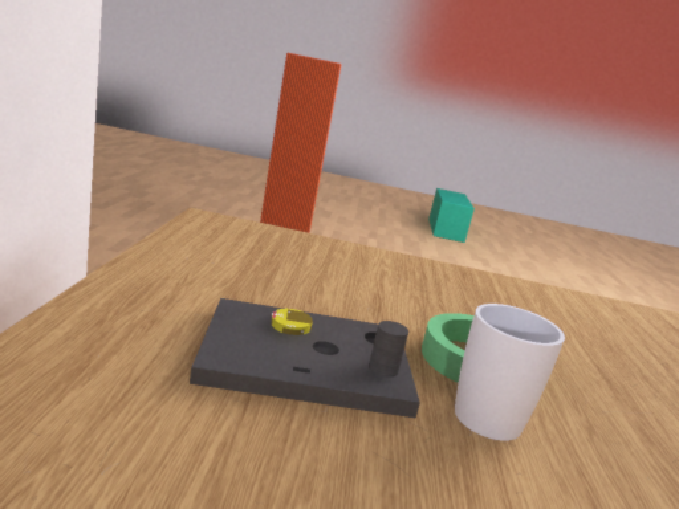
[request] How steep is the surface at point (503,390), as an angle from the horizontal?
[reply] 86°
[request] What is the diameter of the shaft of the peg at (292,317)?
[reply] 34 mm
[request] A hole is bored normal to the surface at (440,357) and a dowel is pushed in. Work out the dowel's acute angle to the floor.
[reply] 0°
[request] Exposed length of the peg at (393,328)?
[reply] 36 mm
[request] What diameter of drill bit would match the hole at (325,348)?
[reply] 22 mm
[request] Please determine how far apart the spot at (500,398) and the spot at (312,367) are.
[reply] 135 mm
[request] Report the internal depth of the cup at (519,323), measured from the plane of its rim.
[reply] 77 mm
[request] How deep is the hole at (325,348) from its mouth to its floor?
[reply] 5 mm
